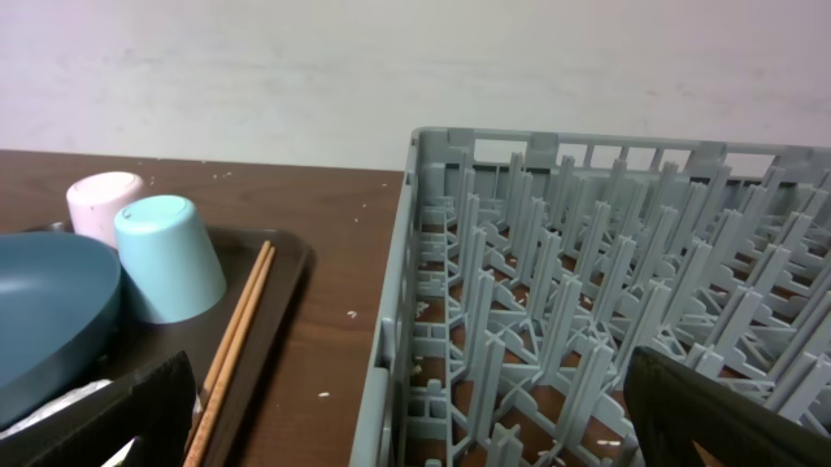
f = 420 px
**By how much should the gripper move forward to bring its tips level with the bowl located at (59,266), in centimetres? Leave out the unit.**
22.5

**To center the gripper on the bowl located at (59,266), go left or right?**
left

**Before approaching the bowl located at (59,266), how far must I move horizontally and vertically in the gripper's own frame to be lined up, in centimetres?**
29.1 to the left, 9.7 down

